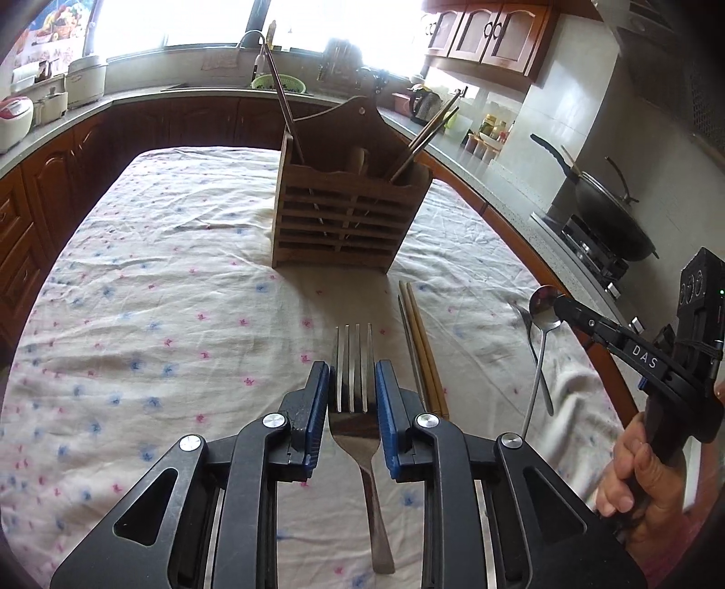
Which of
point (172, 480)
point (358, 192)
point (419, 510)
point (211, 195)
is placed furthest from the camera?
point (211, 195)

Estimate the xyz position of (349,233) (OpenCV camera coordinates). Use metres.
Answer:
(0.001, -0.066, 0.283)

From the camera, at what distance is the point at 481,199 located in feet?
2.218

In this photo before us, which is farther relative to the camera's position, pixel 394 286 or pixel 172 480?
pixel 394 286

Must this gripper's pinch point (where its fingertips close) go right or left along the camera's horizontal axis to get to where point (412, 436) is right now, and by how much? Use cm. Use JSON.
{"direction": "right", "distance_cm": 1.9}

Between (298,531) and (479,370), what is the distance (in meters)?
0.231

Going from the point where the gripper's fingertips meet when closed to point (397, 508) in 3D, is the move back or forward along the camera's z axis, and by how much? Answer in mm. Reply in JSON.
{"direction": "forward", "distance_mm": 25}

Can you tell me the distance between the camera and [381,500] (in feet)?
0.518

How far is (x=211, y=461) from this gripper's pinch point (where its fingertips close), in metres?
0.081

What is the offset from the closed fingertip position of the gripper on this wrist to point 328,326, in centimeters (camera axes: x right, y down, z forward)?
(-1.9, -0.8, 12.6)

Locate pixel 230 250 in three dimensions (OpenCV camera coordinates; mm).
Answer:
(-131, -52, 289)

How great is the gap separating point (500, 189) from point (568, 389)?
25.46 inches

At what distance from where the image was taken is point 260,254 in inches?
11.68

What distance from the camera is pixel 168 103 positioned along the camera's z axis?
2.864 ft

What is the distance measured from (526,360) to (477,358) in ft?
0.284

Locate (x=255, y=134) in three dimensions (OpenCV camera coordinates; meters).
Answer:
(-0.457, -0.798, 1.155)

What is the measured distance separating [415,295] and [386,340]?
85mm

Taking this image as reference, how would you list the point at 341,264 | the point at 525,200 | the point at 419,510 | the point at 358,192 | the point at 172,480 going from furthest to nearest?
the point at 525,200
the point at 341,264
the point at 358,192
the point at 419,510
the point at 172,480

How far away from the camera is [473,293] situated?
0.362m

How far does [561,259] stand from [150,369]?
0.682 meters

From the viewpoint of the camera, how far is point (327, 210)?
258 mm

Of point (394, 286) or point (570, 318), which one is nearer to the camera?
point (570, 318)

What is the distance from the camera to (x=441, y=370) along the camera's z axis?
256 millimetres

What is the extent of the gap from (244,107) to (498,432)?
1455 mm

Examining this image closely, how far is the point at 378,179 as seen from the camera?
0.245 m

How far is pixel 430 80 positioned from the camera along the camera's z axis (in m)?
1.589

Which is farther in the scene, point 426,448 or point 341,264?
point 341,264
